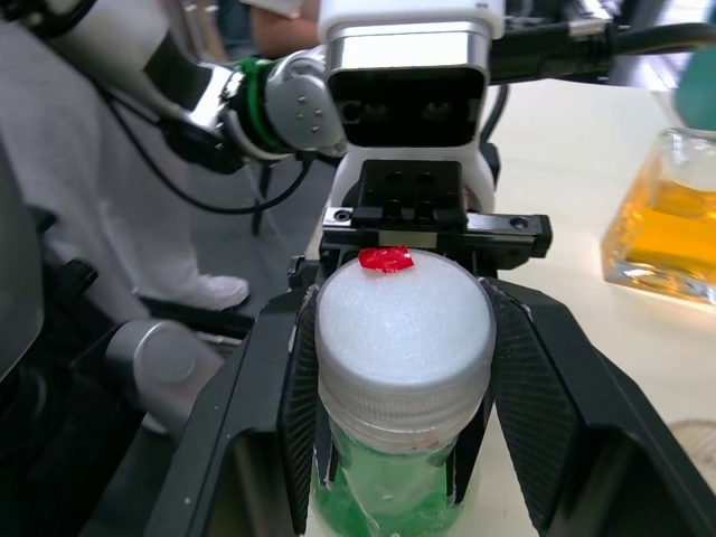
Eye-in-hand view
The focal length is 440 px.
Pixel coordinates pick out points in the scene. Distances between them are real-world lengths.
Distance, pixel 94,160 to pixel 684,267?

approximately 84.9 cm

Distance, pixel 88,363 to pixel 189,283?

approximately 80.0 cm

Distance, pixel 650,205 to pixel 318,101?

approximately 24.8 cm

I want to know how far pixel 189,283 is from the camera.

approximately 120.2 cm

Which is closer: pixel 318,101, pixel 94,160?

pixel 318,101

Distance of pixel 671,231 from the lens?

approximately 31.7 cm

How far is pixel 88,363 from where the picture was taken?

approximately 42.8 cm

